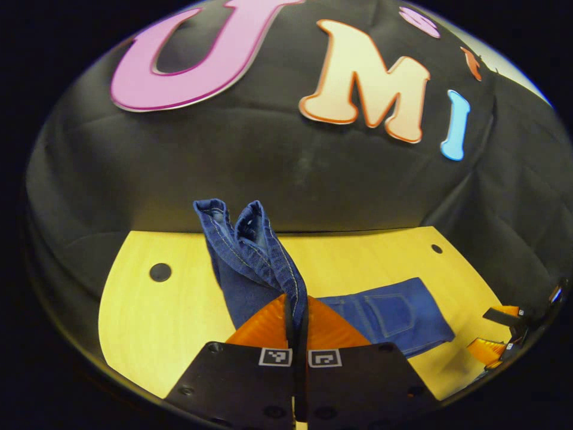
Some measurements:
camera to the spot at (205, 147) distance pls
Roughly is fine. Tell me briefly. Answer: It's roughly 29 cm from the lens.
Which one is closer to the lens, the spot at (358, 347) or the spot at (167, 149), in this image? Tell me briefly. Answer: Going with the spot at (358, 347).
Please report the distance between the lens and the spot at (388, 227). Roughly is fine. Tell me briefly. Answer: It's about 57 cm away.
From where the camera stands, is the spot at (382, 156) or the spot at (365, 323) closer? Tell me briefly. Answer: Pretty sure it's the spot at (365, 323).
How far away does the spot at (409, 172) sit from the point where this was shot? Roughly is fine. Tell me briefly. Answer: Looks like 44 cm.
